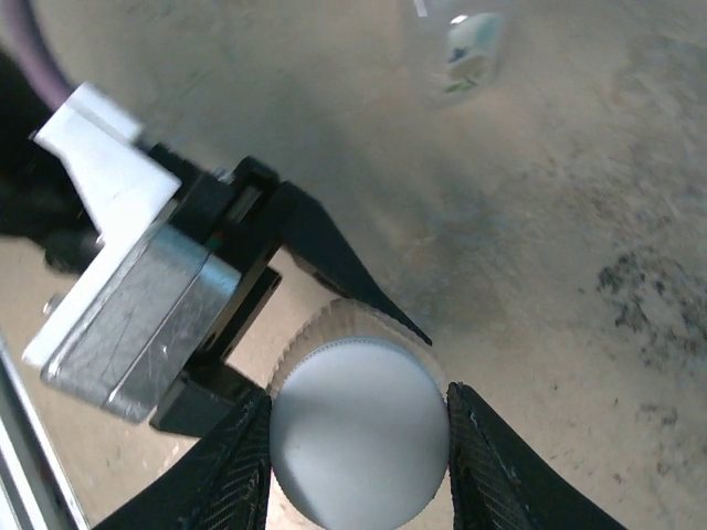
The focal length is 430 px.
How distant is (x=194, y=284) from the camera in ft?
0.32

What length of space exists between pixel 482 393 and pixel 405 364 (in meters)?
0.21

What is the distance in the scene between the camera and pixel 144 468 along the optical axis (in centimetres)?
29.6

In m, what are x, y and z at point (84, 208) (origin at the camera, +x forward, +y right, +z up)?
(0.166, -0.104, 0.021)

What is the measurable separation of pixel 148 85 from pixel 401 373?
364mm

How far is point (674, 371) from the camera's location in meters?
0.27

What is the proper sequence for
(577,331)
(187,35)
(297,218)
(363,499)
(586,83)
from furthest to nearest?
(187,35)
(586,83)
(577,331)
(297,218)
(363,499)

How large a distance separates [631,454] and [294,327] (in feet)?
0.74

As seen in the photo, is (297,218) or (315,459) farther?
(297,218)

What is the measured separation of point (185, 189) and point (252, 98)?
0.870ft

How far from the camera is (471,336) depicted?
0.939ft

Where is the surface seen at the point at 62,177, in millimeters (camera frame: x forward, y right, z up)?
(156, -106, 31)

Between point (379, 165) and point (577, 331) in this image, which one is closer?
point (577, 331)

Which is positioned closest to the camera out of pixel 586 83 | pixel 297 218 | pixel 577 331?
pixel 297 218

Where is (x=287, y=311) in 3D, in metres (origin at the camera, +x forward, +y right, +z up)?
(0.305, -0.046, -0.035)

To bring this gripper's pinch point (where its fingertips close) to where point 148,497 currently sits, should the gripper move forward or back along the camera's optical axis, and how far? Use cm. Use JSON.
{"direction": "back", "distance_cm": 4.1}

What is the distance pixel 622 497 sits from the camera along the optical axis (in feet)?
0.84

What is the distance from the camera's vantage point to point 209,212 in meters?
0.10

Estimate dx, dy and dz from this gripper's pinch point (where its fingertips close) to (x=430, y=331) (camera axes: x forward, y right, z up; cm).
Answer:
(19.4, 5.0, -1.4)

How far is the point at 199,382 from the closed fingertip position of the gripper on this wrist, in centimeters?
8.1

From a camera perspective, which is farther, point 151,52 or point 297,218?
point 151,52

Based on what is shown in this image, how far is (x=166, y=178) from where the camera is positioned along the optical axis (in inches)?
3.95

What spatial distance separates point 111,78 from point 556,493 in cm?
42.7

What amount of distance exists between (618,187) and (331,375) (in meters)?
0.28

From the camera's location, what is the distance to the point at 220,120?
341mm

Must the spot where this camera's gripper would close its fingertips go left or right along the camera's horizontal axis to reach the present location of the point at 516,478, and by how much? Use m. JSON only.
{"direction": "right", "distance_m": 0.020}

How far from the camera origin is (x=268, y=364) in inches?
11.78
